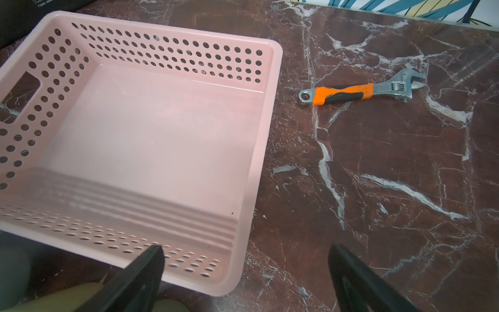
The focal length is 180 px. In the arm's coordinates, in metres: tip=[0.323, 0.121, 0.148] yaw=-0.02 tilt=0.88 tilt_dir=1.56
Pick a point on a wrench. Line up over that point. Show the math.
Wrench: pixel (351, 93)
Going straight down, the gripper lands at: (246, 247)
Offset right in the picture ~ 0.161 m
Offset up in the picture ~ 0.200 m
Picture right, in the arm's axes = (cos(yaw), sin(yaw)) = (cos(-0.02), sin(-0.02)) = (1.000, -0.020)
Picture up, in the arm's axes = (-sin(yaw), cos(yaw)) = (0.020, 1.000)
Move = offset right * picture right + offset up * picture up = 0.161 * (1.000, -0.020) + 0.200 * (0.020, 1.000) = (0.165, 0.197) m
New position = tip + move = (0.323, 0.121) + (0.165, 0.197) = (0.488, 0.318) m
Distance to move = sqrt(0.165**2 + 0.197**2) = 0.257 m
Already lined up (within 0.02 m)? 0.257 >= 0.02, so no
